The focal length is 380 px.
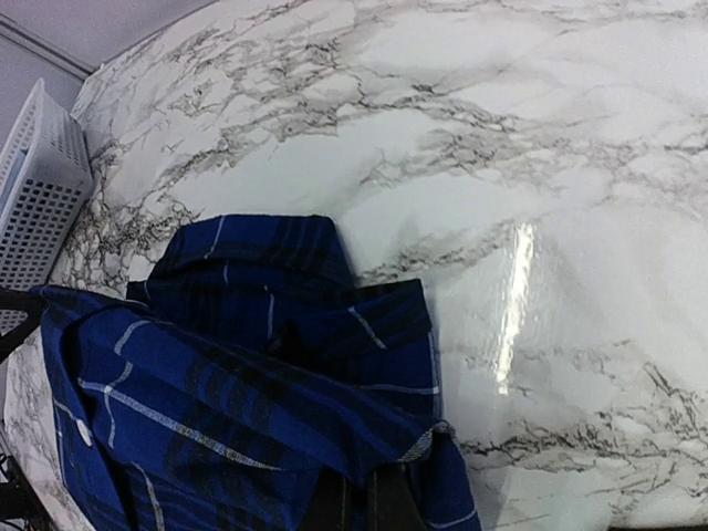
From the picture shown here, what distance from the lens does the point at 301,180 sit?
23.8cm

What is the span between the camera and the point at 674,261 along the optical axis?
0.130m

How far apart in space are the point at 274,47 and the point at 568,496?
0.369 m

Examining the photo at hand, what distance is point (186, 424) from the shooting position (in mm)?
105

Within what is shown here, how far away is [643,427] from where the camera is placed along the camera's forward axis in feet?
0.399

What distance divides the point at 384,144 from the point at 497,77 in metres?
0.079

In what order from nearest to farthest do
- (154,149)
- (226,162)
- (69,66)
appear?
(226,162) → (154,149) → (69,66)

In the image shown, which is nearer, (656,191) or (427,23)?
(656,191)

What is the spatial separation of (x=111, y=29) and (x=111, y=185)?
1.127ft

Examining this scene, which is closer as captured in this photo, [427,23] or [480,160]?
[480,160]

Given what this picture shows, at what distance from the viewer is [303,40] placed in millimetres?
273

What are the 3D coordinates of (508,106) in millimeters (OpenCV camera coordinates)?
(90, -85, 184)

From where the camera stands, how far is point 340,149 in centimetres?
22.9

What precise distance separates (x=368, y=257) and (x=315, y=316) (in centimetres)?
4.5

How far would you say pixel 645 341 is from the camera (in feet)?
0.428

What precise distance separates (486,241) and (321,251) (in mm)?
86

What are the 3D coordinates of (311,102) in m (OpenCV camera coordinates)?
(-0.024, -0.112, 0.251)

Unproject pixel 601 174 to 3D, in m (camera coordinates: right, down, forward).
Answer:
(0.126, -0.043, 0.155)

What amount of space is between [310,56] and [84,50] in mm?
595

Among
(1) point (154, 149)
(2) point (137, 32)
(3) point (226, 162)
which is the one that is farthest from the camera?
(2) point (137, 32)

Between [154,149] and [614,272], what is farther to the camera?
[154,149]

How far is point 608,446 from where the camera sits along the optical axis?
127 millimetres

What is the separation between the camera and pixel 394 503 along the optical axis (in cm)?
6.4
